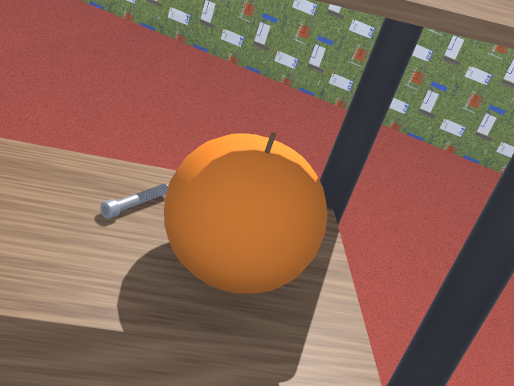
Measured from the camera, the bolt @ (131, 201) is 0.44 metres away.
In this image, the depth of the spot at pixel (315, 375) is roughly 0.39 metres.
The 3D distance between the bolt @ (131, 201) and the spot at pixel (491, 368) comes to 2.22 metres.
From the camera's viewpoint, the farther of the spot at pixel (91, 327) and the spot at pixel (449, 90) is the spot at pixel (449, 90).
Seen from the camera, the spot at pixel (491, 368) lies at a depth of 2.47 metres.
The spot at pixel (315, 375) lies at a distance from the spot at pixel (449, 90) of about 3.14 metres.
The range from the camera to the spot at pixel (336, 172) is 0.49 metres.
